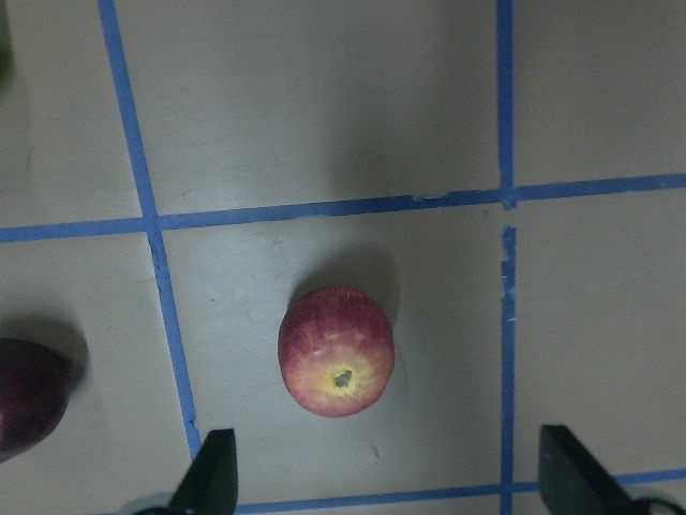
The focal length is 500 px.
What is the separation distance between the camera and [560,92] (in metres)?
0.314

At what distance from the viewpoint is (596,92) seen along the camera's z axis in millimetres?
314

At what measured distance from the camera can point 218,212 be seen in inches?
13.06

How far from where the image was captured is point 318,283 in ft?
1.142

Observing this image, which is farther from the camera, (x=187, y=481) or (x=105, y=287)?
(x=105, y=287)

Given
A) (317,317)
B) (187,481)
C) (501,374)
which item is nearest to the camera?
(187,481)

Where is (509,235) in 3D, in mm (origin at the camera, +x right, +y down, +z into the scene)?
(112, -16, 340)

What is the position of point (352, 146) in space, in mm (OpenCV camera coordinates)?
(4, -73, 321)

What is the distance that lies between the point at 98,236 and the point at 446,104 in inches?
9.68

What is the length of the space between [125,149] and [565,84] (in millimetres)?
282

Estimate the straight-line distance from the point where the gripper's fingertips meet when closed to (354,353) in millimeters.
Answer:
130

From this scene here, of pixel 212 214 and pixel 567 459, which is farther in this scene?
pixel 212 214

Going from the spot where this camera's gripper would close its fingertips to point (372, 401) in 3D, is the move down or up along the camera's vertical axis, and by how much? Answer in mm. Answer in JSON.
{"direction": "down", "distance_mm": 29}

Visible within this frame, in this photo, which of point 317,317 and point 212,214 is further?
point 212,214

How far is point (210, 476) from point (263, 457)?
0.288 metres

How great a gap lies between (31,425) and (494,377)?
0.314m

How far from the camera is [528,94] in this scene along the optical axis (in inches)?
12.36

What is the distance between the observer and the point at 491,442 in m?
0.387

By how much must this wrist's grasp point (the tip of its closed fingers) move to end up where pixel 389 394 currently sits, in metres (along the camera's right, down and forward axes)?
(0.020, 0.044, 0.214)

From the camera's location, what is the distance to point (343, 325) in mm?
292

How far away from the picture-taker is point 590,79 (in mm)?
312

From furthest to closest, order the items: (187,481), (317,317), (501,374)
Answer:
(501,374) > (317,317) > (187,481)

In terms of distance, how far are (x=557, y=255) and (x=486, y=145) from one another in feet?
0.307

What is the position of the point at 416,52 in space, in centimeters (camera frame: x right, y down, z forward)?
(4.3, -12.8, 30.6)

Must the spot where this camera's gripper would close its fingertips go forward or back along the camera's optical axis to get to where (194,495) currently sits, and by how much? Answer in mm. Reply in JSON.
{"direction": "back", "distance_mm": 49}

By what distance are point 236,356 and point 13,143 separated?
20.2 cm

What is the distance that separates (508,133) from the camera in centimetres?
32.1
